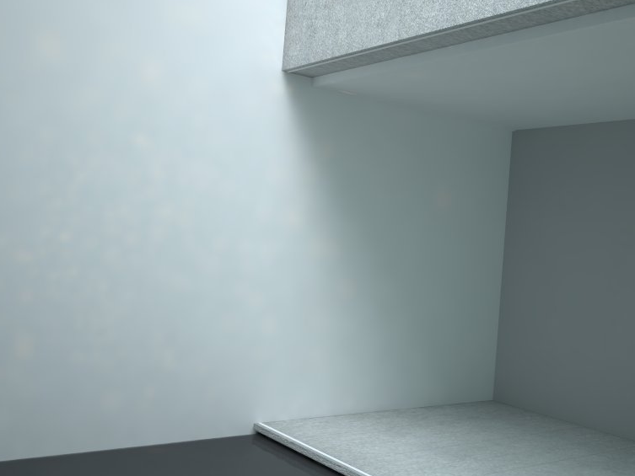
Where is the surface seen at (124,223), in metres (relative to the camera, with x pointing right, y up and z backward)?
(-0.98, 0.07, -3.86)

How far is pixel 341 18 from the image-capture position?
388cm

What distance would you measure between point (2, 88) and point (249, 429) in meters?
2.23

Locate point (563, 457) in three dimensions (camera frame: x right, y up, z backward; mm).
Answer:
(1343, -1200, -4030)

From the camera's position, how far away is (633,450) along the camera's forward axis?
4283 mm

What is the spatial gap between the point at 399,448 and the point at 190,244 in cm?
157

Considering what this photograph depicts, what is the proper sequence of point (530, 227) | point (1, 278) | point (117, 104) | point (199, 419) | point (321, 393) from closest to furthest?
point (1, 278), point (117, 104), point (199, 419), point (321, 393), point (530, 227)

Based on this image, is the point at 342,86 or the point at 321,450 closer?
the point at 321,450

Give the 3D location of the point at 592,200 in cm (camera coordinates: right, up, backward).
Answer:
(182, 25, -486)

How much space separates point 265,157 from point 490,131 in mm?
1887

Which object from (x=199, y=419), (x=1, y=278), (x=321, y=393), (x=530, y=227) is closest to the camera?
(x=1, y=278)

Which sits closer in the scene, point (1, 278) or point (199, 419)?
point (1, 278)

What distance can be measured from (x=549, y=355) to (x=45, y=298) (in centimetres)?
326

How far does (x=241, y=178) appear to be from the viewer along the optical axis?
4.23 meters

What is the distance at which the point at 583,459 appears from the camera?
402cm

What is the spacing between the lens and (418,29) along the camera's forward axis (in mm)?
3360

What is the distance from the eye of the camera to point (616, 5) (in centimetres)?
272

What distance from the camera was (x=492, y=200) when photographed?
5.38 meters

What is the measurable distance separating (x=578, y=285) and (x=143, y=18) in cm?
318

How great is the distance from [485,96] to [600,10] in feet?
5.11

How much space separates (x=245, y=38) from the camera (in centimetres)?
420

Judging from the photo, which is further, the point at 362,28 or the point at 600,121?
the point at 600,121

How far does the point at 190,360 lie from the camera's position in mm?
4102
